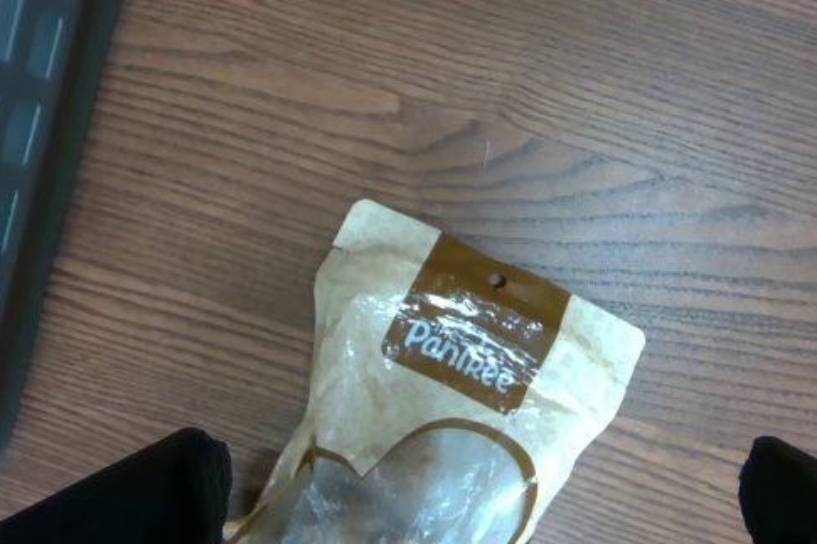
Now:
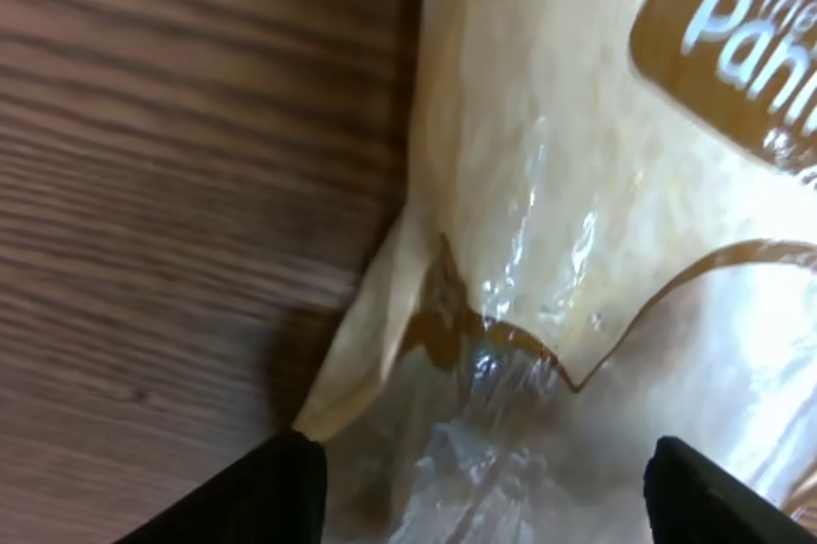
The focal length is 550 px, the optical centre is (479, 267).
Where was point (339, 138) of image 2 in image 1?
[281, 373]
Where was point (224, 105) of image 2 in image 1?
[235, 357]
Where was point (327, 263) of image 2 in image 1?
[271, 427]
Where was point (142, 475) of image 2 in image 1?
hidden
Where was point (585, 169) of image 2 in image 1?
[356, 397]
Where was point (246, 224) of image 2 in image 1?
[237, 408]
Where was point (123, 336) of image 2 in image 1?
hidden
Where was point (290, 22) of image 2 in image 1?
[266, 327]
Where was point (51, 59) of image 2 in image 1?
[168, 337]
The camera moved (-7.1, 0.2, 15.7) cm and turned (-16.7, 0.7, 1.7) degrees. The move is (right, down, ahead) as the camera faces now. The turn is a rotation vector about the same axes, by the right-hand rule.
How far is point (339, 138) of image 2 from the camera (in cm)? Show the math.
In image 1: (281, 373)
Lens distortion: small
Corrected for the turn = (281, 373) rotated by (16.7, -0.7, -1.7) degrees = (277, 217)
Disparity in y = 217 - 138 = 79 px
Pixels from centre = 217 - 267 = -50 px
Depth = (focal length * move down - pixels from centre * move ahead) / disparity = (550 * 0.2 - (-50) * 15.7) / 79 = (110 - (-785)) / 79 = 895 / 79 = 11.3 cm
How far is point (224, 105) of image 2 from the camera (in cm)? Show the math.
In image 1: (235, 357)
Lens distortion: small
Corrected for the turn = (235, 357) rotated by (16.7, -0.7, -1.7) degrees = (229, 203)
Disparity in y = 203 - 105 = 98 px
Pixels from centre = 203 - 267 = -64 px
Depth = (focal length * move down - pixels from centre * move ahead) / disparity = (550 * 0.2 - (-64) * 15.7) / 98 = (110 - (-1004.8)) / 98 = 1114.8 / 98 = 11.4 cm
